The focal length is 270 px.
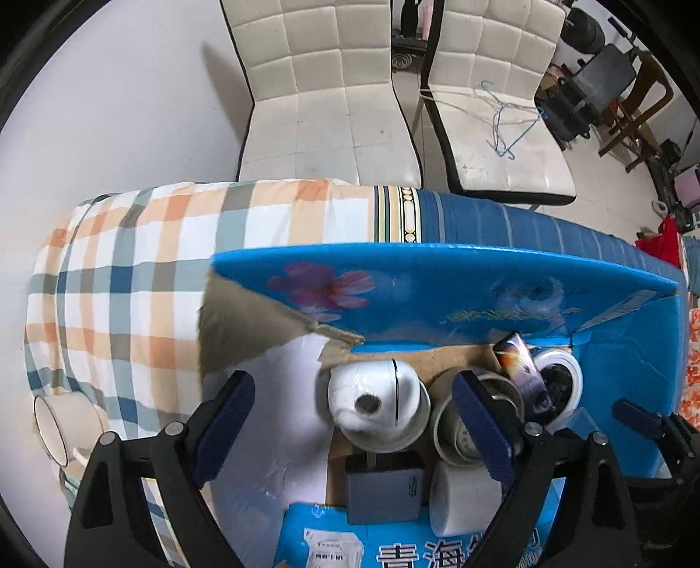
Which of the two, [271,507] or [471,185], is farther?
[471,185]

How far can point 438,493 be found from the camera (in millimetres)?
155

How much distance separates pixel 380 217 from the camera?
20.8cm

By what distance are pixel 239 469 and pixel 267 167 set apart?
0.636 meters

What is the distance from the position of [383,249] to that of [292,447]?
5.95 inches

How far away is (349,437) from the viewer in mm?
160

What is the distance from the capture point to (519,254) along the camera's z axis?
0.315 ft

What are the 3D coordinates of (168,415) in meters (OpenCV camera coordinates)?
(-0.177, 0.115, 0.196)

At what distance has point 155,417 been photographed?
195 mm

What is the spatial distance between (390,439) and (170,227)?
0.876 ft

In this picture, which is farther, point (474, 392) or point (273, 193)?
point (273, 193)

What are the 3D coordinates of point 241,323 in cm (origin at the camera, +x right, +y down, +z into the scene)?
(-5.2, 1.3, 11.8)

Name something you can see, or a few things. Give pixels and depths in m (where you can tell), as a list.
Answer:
- blue cardboard box (438, 284): 0.116 m
- tape roll (442, 420): 0.156 m
- small colourful box (525, 372): 0.158 m
- white mug (57, 428)
- checked cloth (131, 262): 0.210 m
- white roll (460, 503): 0.129 m

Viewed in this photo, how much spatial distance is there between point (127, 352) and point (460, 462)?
31.7cm

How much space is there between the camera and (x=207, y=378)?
98 mm

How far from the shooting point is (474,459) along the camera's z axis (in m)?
0.143

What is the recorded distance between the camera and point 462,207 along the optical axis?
0.208 metres

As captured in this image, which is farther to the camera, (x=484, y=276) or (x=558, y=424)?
(x=558, y=424)
